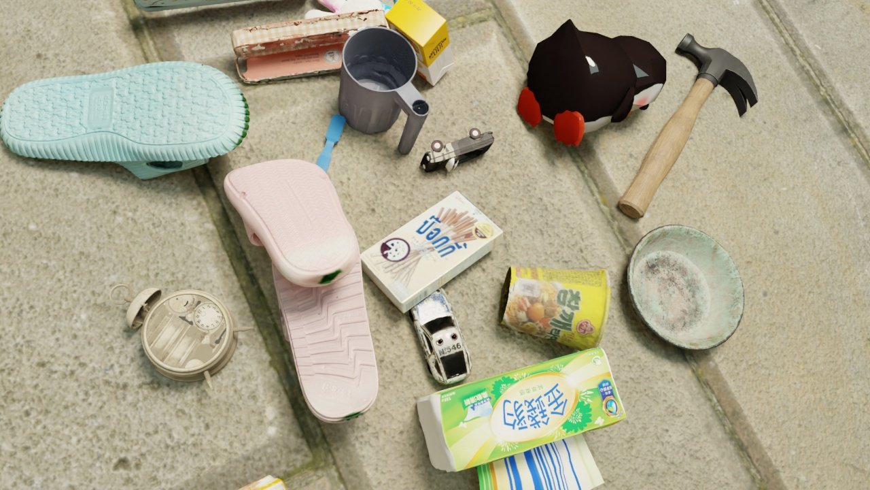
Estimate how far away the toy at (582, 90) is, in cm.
79.4
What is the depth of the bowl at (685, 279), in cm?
77.6
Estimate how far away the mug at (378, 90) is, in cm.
73.2
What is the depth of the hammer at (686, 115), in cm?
85.6
